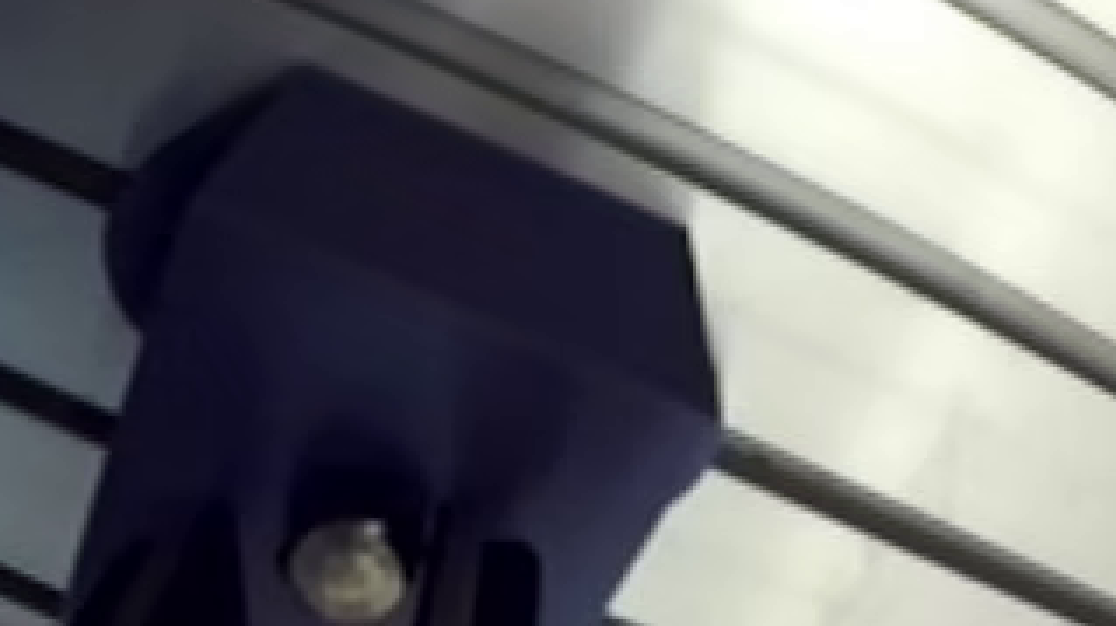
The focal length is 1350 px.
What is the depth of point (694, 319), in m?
0.200
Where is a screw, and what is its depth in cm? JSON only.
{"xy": [348, 571], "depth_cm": 17.4}
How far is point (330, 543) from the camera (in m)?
0.174
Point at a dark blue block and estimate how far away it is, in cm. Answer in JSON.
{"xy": [411, 309], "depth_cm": 16.7}
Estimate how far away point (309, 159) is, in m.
0.186
